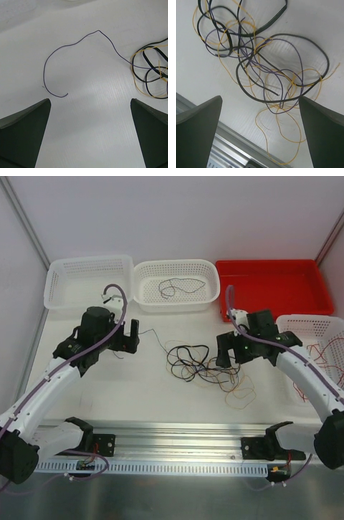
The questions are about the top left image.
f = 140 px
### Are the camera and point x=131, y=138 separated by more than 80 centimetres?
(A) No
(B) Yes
A

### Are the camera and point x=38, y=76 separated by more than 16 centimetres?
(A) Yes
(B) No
A

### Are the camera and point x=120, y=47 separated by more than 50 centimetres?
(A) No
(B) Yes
A

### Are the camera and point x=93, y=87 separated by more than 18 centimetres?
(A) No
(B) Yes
B

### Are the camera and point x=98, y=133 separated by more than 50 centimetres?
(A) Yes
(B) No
B

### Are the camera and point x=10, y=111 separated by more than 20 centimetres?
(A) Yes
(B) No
A

